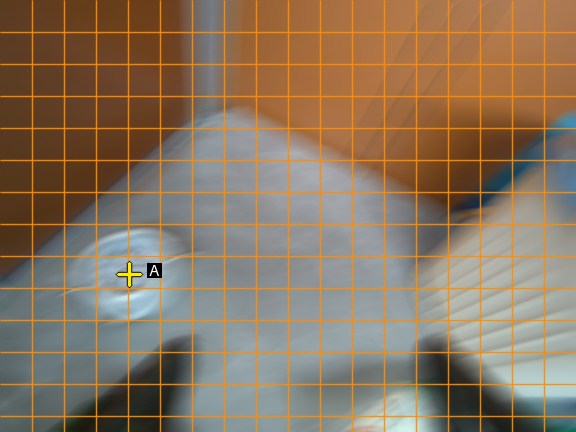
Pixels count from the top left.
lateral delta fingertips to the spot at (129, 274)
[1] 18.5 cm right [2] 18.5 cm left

2

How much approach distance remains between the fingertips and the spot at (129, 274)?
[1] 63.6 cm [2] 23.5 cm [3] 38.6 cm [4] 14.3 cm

4

